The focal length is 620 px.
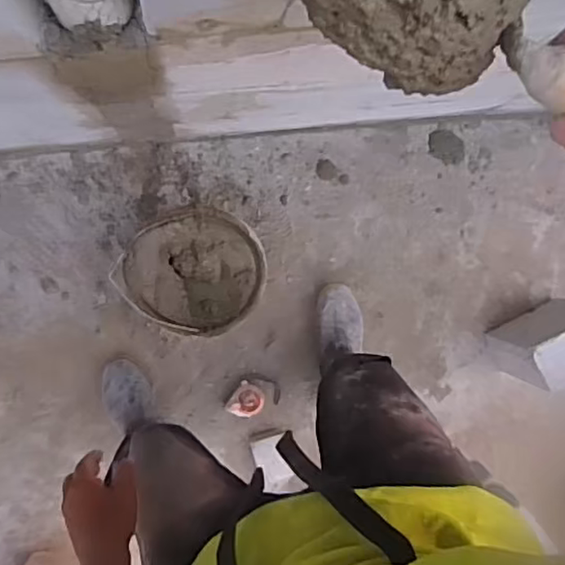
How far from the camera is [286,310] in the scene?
133.2cm

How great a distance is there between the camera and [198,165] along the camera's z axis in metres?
1.272

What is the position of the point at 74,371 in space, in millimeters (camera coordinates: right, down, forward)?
(-443, 189, 1277)

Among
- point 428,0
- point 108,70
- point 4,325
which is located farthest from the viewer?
point 4,325

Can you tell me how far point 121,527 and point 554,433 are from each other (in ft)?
3.719

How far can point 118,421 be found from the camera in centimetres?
126.8

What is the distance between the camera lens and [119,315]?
1.276 meters

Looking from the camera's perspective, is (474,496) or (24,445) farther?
(24,445)

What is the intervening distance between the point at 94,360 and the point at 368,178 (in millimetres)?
702

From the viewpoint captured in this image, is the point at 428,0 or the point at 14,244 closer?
the point at 428,0

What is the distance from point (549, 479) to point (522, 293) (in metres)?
0.426

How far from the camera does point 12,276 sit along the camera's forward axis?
48.56 inches

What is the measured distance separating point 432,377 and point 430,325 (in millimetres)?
117

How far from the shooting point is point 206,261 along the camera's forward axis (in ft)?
3.758

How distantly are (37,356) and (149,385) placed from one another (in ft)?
0.796

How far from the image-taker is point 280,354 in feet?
4.395

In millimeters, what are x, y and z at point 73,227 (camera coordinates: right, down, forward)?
(-435, -114, 1261)

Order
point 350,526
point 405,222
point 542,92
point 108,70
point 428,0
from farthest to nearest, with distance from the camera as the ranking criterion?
point 405,222 → point 108,70 → point 350,526 → point 542,92 → point 428,0

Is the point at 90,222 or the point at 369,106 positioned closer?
the point at 369,106

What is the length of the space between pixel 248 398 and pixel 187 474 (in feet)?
1.839

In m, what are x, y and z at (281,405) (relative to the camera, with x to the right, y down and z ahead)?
(-0.004, 0.272, 1.347)

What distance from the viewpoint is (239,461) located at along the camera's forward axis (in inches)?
53.15

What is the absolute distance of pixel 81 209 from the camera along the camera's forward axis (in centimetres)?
126.0
